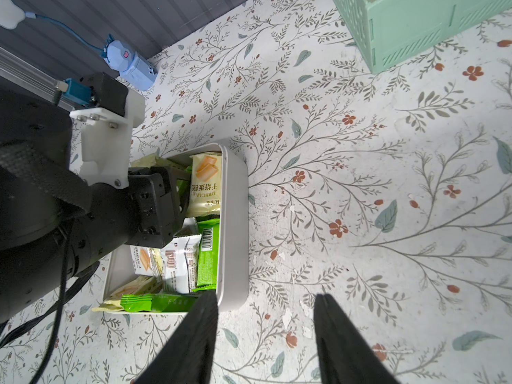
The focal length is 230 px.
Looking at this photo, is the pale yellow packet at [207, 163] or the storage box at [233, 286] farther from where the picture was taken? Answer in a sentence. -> Between the pale yellow packet at [207, 163] and the storage box at [233, 286], the one lying at greater depth is the pale yellow packet.
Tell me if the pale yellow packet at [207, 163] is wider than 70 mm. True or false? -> false
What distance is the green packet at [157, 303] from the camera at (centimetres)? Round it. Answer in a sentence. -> From the lens, the green packet at [157, 303] is about 24 cm away.
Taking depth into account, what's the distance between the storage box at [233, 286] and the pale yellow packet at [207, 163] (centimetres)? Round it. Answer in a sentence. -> The distance from the storage box at [233, 286] to the pale yellow packet at [207, 163] is 14 cm.
